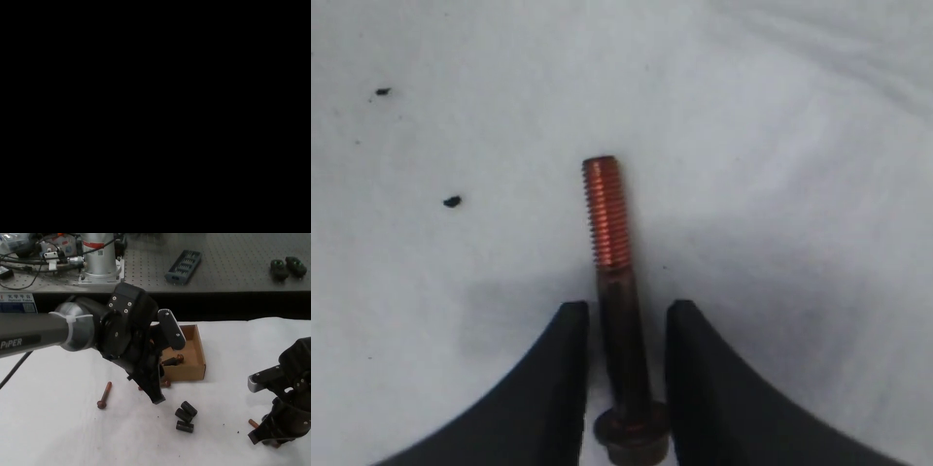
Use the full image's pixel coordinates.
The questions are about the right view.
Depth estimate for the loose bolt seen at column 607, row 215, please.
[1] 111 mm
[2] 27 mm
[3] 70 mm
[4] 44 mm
1
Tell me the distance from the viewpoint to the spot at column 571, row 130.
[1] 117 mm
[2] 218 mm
1
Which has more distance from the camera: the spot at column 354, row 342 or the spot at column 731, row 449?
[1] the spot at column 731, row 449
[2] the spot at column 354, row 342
2
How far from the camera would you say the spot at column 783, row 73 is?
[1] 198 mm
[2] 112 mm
2
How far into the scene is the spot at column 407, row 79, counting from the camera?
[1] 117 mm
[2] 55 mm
1
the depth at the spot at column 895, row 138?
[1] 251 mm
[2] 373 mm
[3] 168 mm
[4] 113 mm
4
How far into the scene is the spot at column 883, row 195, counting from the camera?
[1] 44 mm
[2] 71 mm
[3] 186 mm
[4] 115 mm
4
